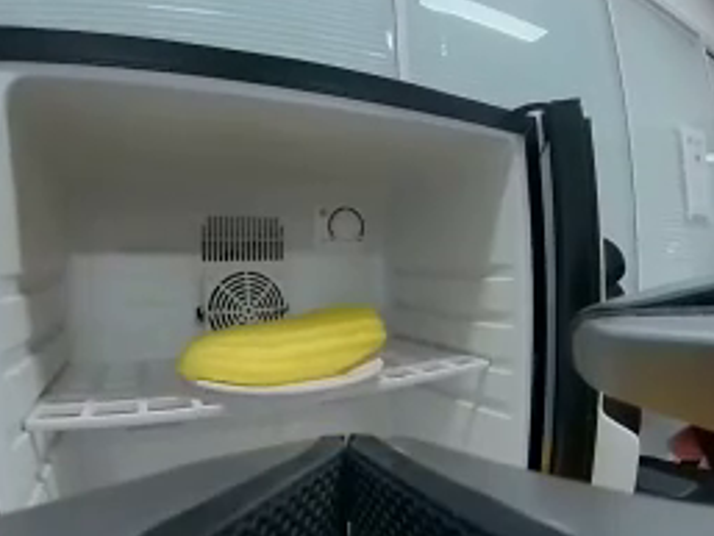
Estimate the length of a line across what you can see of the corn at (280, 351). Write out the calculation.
Physical span ≈ 14.2 cm
Endpoints: (182, 373), (383, 330)
Apparent span = √((383 - 182)² + (373 - 330)²) = 206 px
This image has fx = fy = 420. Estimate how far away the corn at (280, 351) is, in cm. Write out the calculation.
Depth = focal length × physical span / apparent span = 420 × 14.2 / 206 = 29.0 cm
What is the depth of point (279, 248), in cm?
42.7
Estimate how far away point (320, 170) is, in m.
0.394
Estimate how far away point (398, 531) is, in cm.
8.2
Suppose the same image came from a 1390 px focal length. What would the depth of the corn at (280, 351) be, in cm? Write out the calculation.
Depth = focal length × physical span / apparent span = 1390 × 14.2 / 206 = 95.8 cm
